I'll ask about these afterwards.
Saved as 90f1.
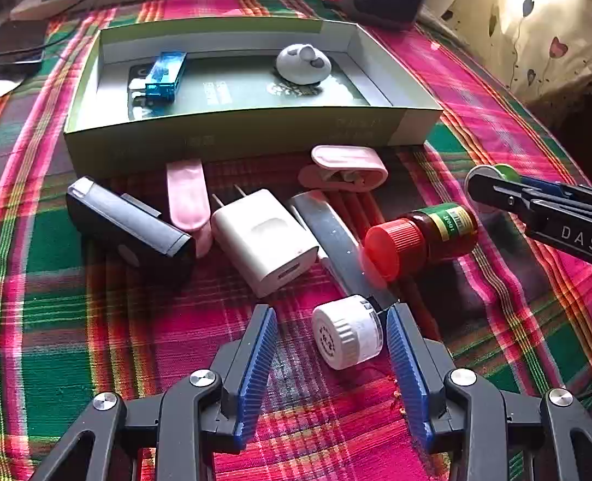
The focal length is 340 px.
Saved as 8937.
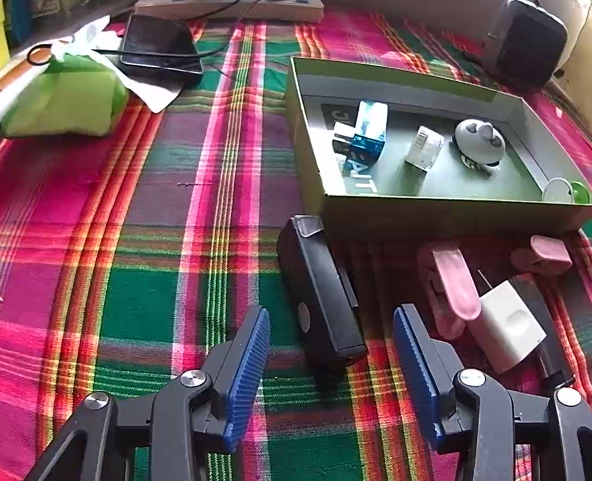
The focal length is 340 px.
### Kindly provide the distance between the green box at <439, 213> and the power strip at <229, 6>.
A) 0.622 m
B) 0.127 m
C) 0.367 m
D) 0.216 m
C

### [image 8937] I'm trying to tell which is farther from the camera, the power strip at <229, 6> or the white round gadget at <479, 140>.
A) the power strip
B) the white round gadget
A

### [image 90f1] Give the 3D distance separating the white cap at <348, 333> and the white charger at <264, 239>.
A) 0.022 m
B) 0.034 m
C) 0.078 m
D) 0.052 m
D

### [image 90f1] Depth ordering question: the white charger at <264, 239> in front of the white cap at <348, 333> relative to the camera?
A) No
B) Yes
A

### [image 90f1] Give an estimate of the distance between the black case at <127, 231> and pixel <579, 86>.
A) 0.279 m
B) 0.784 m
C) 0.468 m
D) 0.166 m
B

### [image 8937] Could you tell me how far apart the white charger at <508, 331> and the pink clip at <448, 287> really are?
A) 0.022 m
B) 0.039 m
B

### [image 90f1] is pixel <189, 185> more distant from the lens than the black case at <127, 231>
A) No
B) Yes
B

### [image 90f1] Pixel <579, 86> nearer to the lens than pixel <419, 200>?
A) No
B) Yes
A

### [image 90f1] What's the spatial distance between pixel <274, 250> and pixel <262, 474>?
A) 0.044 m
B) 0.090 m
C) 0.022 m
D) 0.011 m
B

